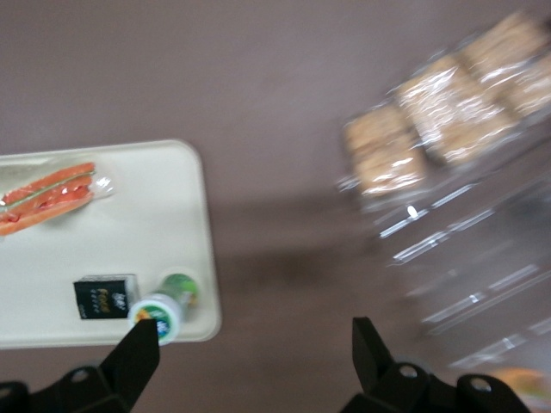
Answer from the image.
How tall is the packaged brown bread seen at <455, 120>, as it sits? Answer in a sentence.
It's 2.2 in tall.

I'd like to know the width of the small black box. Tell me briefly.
Best guess: 3.0 in.

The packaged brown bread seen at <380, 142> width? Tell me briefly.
2.7 in, roughly.

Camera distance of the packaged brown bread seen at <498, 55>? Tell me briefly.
13.2 in or so.

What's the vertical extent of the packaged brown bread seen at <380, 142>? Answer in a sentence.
Its top is 2.3 in up.

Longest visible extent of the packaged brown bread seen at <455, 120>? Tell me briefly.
Approximately 4.1 in.

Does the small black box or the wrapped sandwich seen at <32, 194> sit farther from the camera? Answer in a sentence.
The farther one is the small black box.

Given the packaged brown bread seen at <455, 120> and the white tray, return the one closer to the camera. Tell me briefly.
The packaged brown bread, it seems.

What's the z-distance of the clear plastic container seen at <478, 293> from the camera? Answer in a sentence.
The camera is 16.4 in from the clear plastic container seen at <478, 293>.

